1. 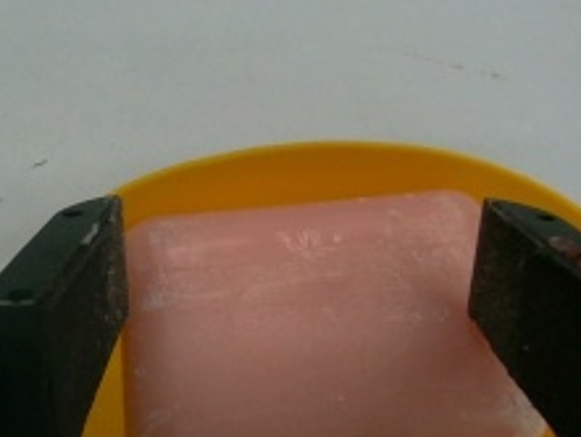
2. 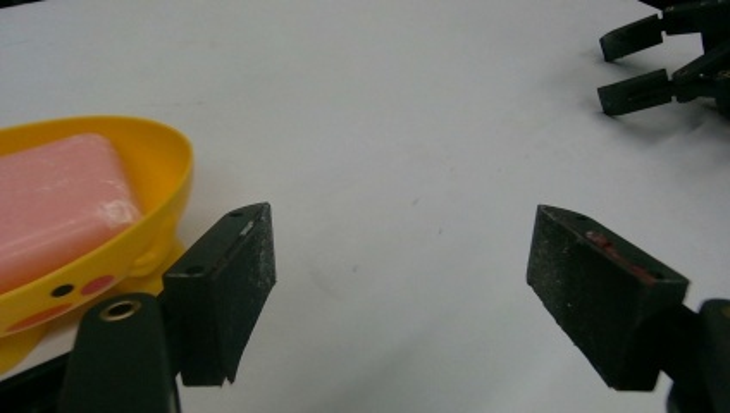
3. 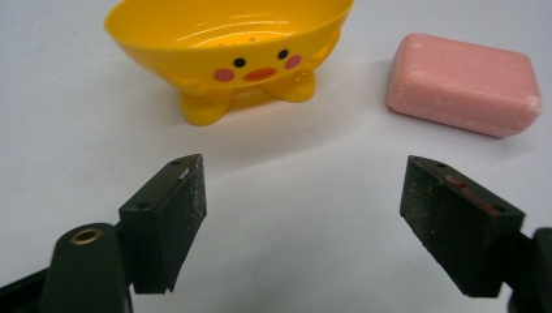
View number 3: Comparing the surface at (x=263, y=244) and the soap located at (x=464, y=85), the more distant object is the soap located at (x=464, y=85).
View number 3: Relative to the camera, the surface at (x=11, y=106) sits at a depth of 17.3 centimeters.
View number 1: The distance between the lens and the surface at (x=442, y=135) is 19.8 centimeters.
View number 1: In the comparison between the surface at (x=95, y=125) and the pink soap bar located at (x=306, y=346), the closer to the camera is the pink soap bar located at (x=306, y=346).
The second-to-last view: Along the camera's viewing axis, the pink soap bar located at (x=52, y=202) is 12.4 centimeters out.
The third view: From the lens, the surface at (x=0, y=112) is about 17.0 centimeters away.
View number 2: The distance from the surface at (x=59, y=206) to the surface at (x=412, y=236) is 14.8 centimeters.
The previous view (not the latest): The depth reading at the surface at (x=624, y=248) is 7.4 centimeters.
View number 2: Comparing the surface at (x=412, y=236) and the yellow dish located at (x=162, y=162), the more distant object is the surface at (x=412, y=236).
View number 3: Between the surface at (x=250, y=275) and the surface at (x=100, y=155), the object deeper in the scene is the surface at (x=100, y=155).
